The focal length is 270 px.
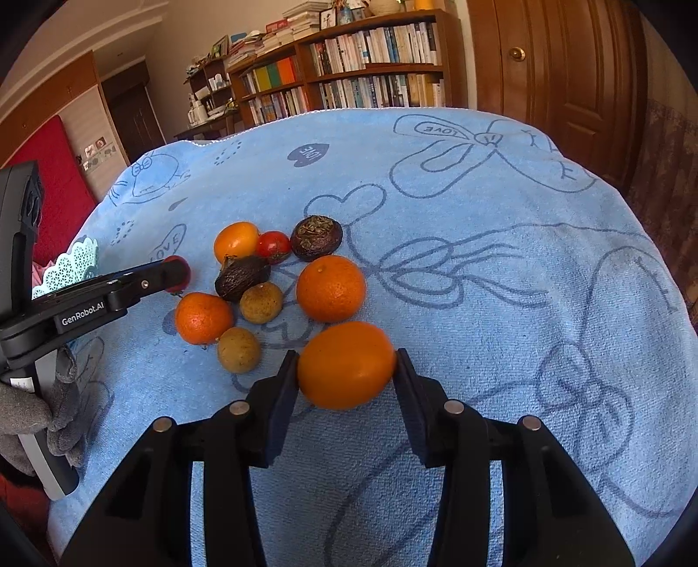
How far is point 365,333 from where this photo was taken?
0.111 metres

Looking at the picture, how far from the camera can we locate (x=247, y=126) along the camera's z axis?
174.8cm

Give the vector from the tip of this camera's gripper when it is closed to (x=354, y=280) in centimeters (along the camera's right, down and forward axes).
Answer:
(0.3, -4.0, 1.7)

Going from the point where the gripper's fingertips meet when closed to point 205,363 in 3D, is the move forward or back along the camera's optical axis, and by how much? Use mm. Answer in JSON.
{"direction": "forward", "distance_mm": 26}

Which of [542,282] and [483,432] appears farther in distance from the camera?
[542,282]

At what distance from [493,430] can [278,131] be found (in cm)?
51.9

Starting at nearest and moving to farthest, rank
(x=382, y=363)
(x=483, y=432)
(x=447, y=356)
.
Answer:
(x=483, y=432) < (x=382, y=363) < (x=447, y=356)

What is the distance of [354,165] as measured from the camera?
0.291m

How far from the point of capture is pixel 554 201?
0.190 meters

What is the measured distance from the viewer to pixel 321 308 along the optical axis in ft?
0.476

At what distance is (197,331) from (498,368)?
172 mm

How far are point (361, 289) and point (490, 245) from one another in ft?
0.346

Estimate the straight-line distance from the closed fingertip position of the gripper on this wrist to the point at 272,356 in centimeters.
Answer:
5.0

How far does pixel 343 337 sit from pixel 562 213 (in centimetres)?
22.6

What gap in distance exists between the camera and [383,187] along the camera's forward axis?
0.246 meters

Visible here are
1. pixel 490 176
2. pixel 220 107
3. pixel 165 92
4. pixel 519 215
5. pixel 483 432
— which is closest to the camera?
pixel 483 432

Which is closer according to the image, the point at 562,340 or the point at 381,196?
the point at 562,340

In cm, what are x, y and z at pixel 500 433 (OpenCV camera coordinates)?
(4.9, 4.6, 6.5)

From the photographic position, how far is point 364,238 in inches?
8.02

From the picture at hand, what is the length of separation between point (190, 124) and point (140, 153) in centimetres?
318.1

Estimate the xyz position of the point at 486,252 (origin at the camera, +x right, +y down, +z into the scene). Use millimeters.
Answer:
(100, -25, 172)

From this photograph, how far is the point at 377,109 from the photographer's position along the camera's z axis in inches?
15.75

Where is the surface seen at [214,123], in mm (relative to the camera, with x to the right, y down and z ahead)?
(-1050, -1304, 1655)

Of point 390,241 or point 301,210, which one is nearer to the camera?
point 390,241

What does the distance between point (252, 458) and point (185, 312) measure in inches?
4.62

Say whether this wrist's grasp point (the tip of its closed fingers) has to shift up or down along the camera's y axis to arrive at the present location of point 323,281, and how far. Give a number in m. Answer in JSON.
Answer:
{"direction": "up", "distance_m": 0.040}

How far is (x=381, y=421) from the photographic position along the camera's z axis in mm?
115
